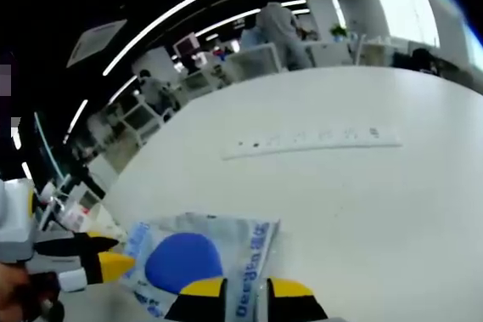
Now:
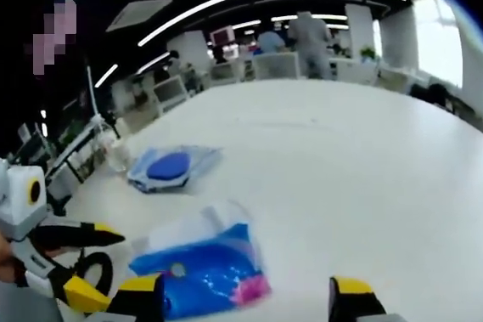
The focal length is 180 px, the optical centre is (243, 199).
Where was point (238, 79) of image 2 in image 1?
[214, 87]
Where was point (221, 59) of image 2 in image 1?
[192, 68]
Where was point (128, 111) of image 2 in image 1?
[109, 143]
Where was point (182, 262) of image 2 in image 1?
out of view
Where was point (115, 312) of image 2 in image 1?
on the gripper
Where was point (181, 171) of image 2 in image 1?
hidden
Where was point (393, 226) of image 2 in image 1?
out of view
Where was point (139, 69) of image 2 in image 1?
[110, 99]
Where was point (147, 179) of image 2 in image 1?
[152, 289]
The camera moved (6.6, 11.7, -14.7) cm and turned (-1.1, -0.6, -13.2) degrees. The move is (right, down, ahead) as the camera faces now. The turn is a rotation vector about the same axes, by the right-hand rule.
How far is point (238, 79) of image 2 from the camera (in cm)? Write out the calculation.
Match in image 1: (214, 87)
Lens distortion: too large to triangulate
Depth ≈ 222.2 cm
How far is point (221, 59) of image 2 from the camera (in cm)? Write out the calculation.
Match in image 1: (192, 68)
Lens distortion: too large to triangulate
Depth ≈ 199.6 cm
